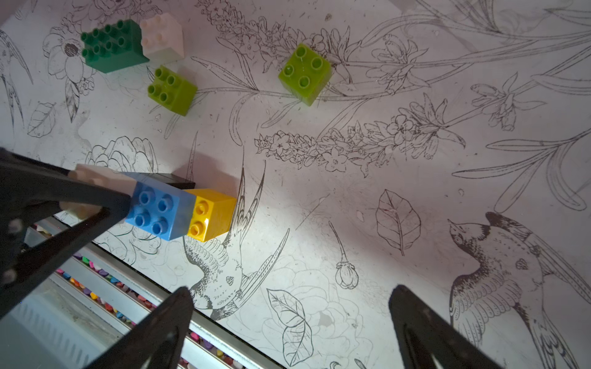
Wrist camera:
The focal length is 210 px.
Operator: Which is closer to the manipulator's fingertips, the white brick located at (163, 48) or the long blue brick located at (161, 212)? Answer in a sentence.
Robot: Of the white brick located at (163, 48) and the long blue brick located at (161, 212), the one closer to the gripper's fingertips is the long blue brick.
Operator: Distance and direction, both horizontal and vertical, from the gripper's aim to the lime lego brick located at (304, 76)? Answer in a sentence.
Robot: To center the lime lego brick located at (304, 76) on the tool axis, the gripper moves 1.0 cm right and 8.3 cm up.
Operator: How far ahead along the tool axis is the lime lego brick located at (304, 76) from the TCP? Answer in a sentence.
Robot: The approach-axis offset between the TCP and the lime lego brick located at (304, 76) is 11.8 cm.
